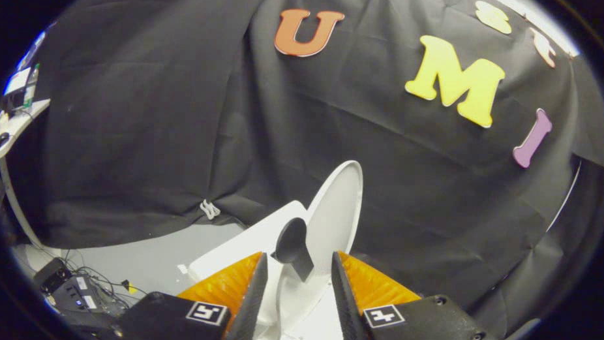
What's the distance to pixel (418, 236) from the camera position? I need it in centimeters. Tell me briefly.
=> Somewhere near 90.3 cm.
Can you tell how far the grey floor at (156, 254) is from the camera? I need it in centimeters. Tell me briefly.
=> 80.0 cm.
